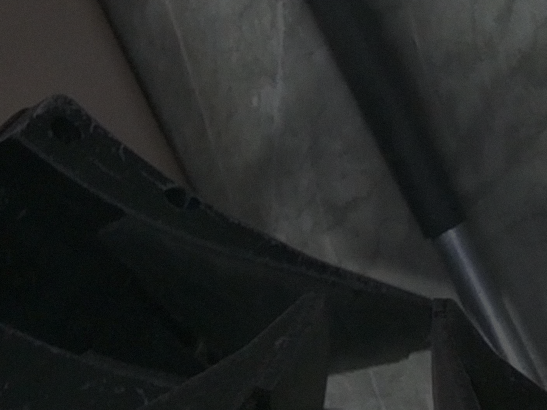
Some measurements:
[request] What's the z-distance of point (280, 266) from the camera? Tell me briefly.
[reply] Maybe 0.173 metres.
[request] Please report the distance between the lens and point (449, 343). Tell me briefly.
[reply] 0.104 metres, roughly.
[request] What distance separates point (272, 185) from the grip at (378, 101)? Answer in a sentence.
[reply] They're about 0.094 metres apart.
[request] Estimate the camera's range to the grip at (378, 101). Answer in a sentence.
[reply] I'd say 0.170 metres.
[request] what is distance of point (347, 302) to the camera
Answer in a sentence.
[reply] I'd say 0.172 metres.
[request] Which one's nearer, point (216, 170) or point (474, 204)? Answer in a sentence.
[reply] Point (474, 204) is the nearer one.
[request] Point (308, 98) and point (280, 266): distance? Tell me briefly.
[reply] About 0.063 metres apart.
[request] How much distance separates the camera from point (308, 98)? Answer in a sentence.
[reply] I'd estimate 0.212 metres.
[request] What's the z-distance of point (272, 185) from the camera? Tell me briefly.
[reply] About 0.259 metres.
